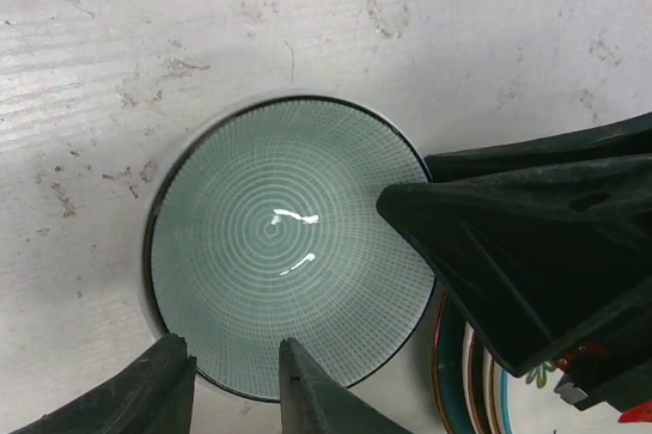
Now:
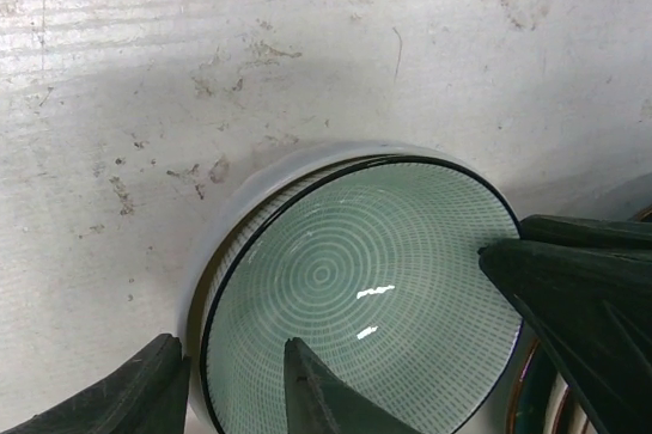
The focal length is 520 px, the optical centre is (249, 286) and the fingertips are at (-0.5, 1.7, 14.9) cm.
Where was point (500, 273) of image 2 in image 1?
[389, 212]
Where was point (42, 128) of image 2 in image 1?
out of view
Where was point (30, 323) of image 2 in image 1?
out of view
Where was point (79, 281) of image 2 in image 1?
[30, 282]
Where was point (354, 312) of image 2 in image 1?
[291, 272]
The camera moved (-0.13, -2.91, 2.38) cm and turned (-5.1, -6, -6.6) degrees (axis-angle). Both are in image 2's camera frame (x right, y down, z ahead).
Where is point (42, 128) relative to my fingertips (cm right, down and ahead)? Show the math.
Same point in image 1: out of view, so can't triangulate
Depth ≈ 18.3 cm
Right of the camera = (x − centre x) × depth ÷ focal length = (42 − 249) × 18.3 ÷ 520 = -7.3 cm
Down from the camera = (y − centre y) × depth ÷ focal length = (128 − 286) × 18.3 ÷ 520 = -5.6 cm
From the fingertips = (right, down, depth) − fingertips = (-7.3, -5.6, 18.3) − (-0.5, 1.7, 14.9) = (-6.8, -7.3, 3.4) cm
Between the fingers? no
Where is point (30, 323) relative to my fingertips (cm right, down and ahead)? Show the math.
Same point in image 1: out of view, so can't triangulate
Depth ≈ 20.7 cm
Right of the camera = (x − centre x) × depth ÷ focal length = (30 − 249) × 20.7 ÷ 520 = -8.7 cm
Down from the camera = (y − centre y) × depth ÷ focal length = (323 − 286) × 20.7 ÷ 520 = 1.5 cm
From the fingertips = (right, down, depth) − fingertips = (-8.7, 1.5, 20.7) − (-0.5, 1.7, 14.9) = (-8.2, -0.2, 5.8) cm
Between the fingers? no
